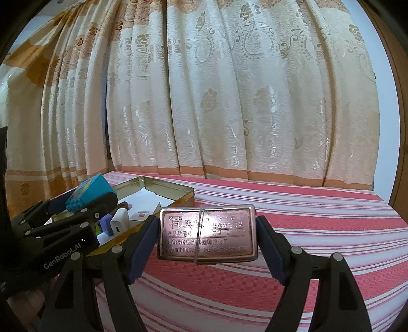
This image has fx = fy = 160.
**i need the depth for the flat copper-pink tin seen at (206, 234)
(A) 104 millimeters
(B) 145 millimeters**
A

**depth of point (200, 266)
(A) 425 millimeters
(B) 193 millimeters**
B

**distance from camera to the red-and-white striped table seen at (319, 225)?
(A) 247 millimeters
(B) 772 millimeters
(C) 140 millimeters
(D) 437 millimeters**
A

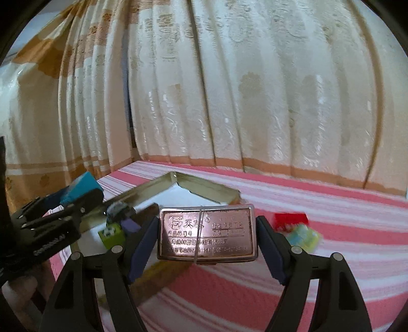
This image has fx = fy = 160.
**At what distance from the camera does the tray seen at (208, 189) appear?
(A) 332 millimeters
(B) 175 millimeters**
A

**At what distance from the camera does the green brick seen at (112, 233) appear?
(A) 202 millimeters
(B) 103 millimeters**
A

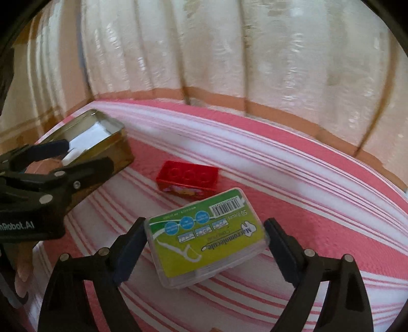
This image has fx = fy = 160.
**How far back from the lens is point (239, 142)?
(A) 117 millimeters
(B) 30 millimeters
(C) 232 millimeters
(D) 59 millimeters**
C

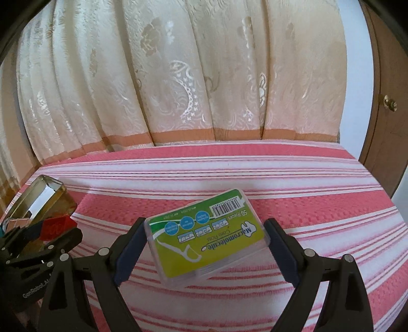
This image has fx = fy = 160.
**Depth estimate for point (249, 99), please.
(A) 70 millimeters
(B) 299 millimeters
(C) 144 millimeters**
B

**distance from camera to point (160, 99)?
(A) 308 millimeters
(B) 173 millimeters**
A

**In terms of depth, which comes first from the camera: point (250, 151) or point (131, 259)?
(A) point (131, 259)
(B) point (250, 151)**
A

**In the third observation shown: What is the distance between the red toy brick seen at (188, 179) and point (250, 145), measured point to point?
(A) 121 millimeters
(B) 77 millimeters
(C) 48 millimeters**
A

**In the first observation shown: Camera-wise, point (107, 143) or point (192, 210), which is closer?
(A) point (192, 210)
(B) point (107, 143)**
A

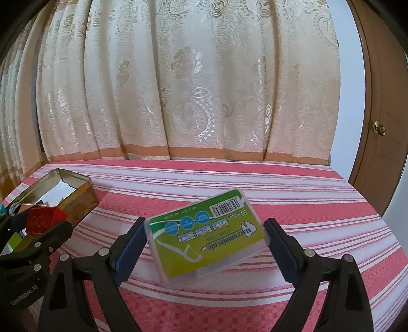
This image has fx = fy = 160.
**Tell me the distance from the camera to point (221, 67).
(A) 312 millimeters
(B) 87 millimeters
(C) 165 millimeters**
A

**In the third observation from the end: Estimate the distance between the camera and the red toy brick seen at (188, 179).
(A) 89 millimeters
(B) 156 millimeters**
B

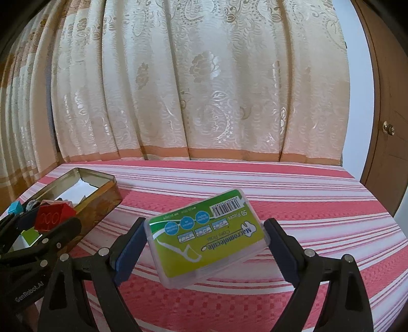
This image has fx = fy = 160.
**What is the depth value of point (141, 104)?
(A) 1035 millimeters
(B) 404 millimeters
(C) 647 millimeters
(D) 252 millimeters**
B

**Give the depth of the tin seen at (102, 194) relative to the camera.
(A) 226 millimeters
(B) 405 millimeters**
A

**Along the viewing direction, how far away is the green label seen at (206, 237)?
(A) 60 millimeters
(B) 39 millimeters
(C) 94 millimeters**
C

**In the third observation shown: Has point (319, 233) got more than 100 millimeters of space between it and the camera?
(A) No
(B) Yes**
B

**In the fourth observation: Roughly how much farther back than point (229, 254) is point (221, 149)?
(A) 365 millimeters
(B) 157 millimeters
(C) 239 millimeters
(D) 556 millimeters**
C

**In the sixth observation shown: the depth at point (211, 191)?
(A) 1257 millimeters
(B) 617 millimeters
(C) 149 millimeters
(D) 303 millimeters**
D

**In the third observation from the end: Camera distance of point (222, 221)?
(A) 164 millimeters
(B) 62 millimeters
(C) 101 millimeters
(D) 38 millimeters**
C

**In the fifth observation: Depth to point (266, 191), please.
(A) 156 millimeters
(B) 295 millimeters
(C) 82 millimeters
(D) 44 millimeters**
B

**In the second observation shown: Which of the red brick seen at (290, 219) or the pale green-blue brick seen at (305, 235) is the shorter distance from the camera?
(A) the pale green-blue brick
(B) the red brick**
A

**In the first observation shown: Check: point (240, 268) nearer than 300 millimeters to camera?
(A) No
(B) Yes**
B

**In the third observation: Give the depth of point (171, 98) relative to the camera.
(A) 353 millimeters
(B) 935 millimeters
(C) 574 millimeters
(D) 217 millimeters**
A

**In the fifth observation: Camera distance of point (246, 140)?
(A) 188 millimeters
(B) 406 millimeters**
B

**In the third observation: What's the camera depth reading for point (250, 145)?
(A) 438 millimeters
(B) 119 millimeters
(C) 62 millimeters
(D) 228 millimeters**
D

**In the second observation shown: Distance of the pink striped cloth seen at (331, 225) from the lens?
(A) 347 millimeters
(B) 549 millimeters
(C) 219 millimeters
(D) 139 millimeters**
C

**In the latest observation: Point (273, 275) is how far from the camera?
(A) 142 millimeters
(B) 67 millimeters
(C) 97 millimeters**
A

